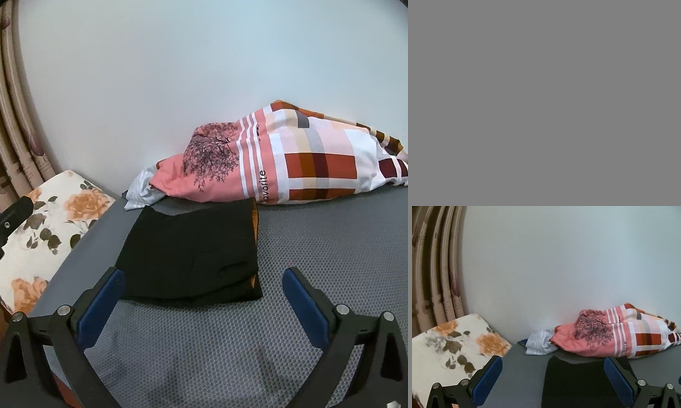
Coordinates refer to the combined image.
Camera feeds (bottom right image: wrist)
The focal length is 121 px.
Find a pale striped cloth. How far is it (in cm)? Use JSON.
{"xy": [540, 343], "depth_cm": 53.8}
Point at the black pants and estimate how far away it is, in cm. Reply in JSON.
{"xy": [583, 388], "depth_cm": 30.6}
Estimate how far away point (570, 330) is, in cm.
54.6
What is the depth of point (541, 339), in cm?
54.8
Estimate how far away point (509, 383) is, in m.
0.377
